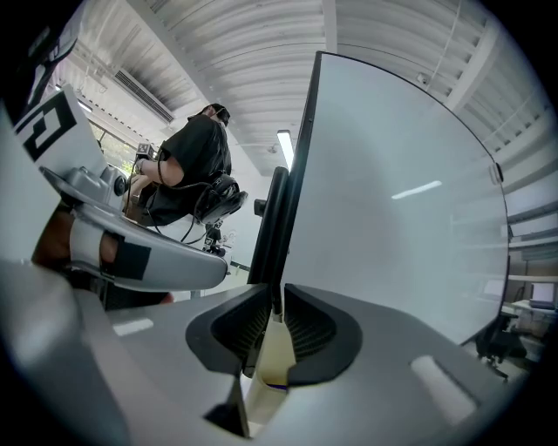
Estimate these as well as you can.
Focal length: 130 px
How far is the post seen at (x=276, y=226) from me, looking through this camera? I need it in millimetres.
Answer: 158
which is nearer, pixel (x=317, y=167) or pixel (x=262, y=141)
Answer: pixel (x=317, y=167)
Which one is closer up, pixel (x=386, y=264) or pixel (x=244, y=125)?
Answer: pixel (x=386, y=264)
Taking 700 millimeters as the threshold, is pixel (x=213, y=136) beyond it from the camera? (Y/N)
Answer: N
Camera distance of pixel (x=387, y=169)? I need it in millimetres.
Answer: 167
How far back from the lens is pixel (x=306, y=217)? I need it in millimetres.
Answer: 165
